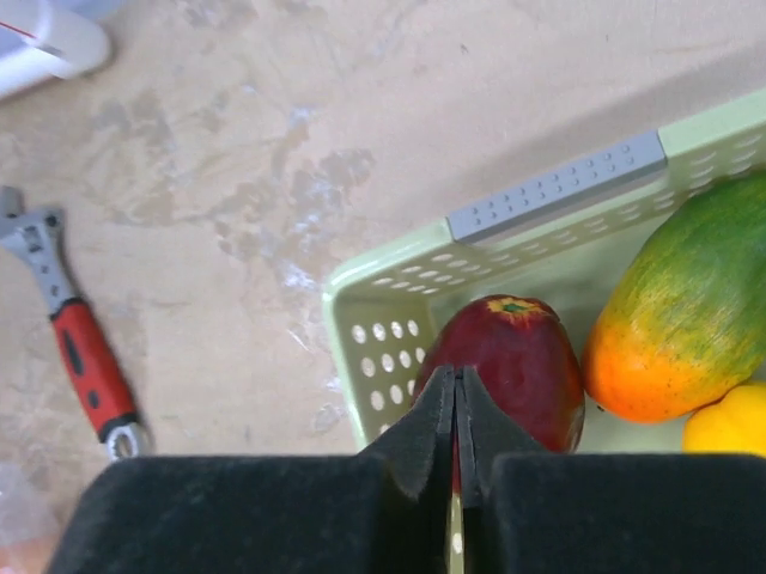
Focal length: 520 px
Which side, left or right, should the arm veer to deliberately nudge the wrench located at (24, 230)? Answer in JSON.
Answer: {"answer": "left"}
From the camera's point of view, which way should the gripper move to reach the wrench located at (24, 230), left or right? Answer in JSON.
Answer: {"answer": "left"}
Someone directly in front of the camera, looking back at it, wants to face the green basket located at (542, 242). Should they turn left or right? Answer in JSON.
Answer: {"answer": "left"}
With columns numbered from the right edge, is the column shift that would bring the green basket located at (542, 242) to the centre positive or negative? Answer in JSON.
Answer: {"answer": "positive"}
